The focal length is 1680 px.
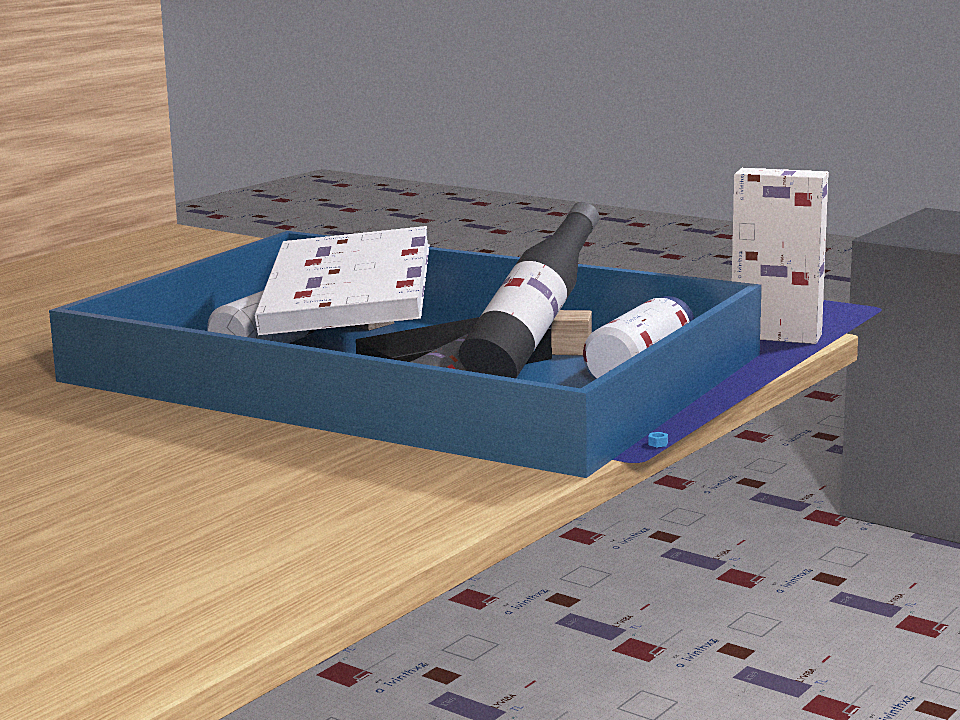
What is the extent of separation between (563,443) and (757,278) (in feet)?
1.483

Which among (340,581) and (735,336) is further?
(735,336)

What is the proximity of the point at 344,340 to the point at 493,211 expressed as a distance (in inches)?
204.45

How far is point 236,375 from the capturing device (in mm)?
1582

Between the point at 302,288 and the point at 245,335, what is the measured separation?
0.075 m

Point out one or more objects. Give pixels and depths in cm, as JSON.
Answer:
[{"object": "bottle", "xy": [528, 299], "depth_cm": 158.0}, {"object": "jar", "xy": [633, 333], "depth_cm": 162.3}]

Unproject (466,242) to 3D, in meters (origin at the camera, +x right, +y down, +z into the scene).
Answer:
(-0.052, -0.449, 6.436)

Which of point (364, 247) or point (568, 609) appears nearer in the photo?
point (364, 247)

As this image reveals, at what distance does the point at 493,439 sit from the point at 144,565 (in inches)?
13.24

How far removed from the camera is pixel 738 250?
5.833 feet

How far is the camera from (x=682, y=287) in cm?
175.9

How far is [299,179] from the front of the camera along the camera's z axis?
7.739 meters

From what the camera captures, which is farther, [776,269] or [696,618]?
[696,618]

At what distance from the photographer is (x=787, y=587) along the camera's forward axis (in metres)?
3.407

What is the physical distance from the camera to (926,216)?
3.767 m

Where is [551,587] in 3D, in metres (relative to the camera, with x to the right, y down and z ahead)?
(0.146, 0.463, 3.430)

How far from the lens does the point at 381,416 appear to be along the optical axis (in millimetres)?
1508

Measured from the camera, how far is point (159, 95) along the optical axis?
2372mm
